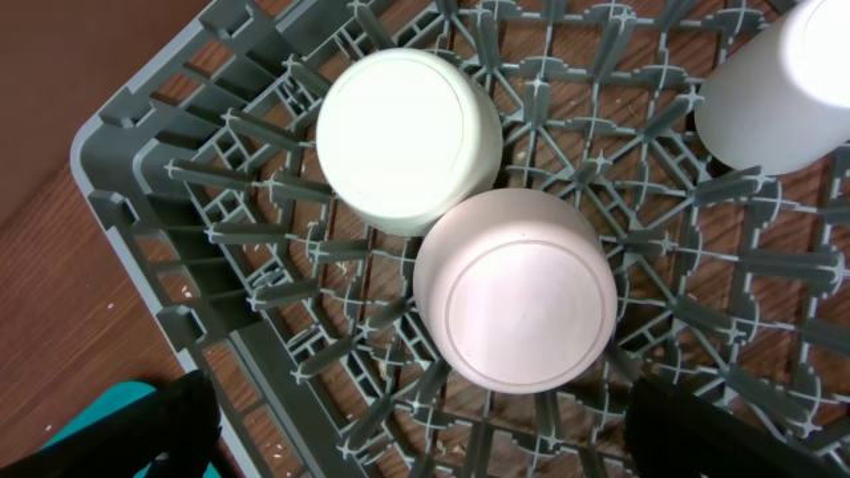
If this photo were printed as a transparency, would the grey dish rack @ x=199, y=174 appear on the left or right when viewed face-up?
Left.
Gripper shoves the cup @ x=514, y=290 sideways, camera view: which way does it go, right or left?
Right.
